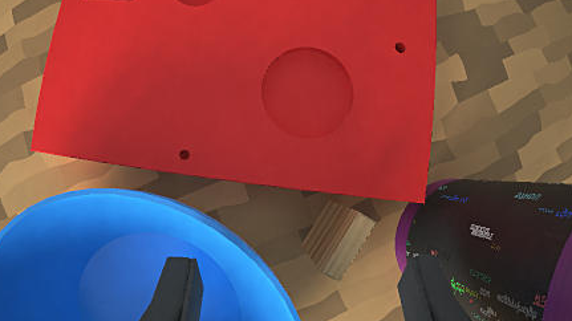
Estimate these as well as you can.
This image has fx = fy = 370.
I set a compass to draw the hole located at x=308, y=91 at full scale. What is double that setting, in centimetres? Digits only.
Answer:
4.1
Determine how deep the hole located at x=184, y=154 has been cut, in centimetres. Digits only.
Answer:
0.7
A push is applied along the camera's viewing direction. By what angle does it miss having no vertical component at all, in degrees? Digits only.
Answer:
84
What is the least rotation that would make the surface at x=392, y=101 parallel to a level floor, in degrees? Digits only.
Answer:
0
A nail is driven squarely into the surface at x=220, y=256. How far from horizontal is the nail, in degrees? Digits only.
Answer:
35
